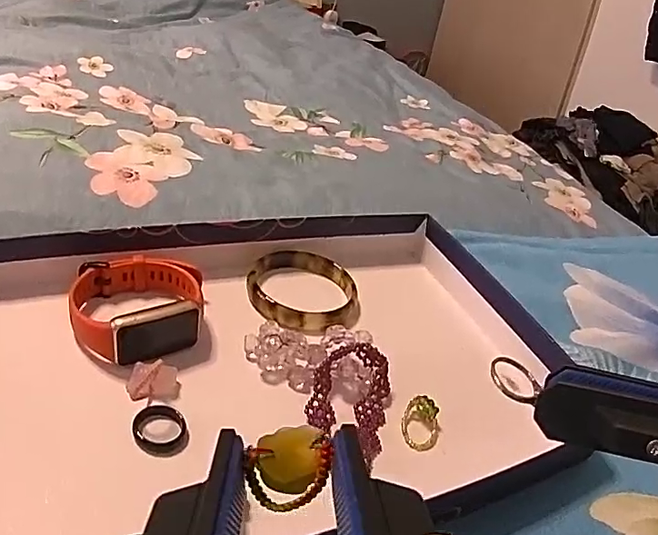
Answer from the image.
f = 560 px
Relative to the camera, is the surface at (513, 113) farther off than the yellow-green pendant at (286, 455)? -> yes
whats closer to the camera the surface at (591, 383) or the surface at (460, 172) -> The surface at (591, 383) is closest.
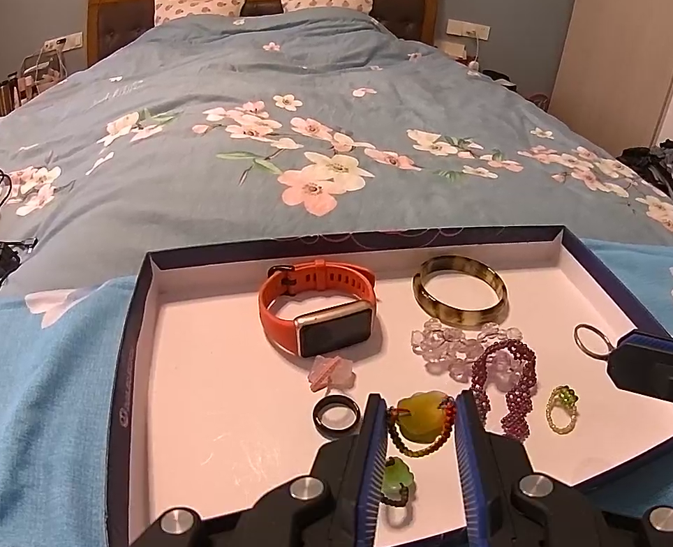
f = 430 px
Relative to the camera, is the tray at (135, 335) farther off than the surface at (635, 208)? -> no
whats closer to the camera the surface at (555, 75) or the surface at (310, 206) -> The surface at (310, 206) is closest.
